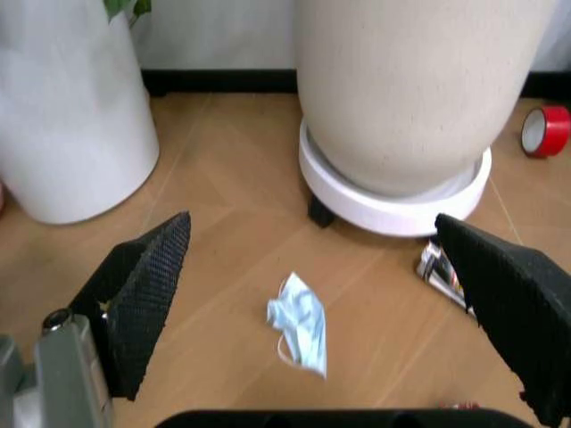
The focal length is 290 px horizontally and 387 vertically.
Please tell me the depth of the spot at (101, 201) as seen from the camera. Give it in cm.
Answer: 66.0
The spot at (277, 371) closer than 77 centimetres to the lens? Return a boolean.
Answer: true
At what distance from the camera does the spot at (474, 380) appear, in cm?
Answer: 43.6
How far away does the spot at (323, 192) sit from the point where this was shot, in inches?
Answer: 22.4
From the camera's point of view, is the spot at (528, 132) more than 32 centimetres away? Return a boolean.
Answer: true
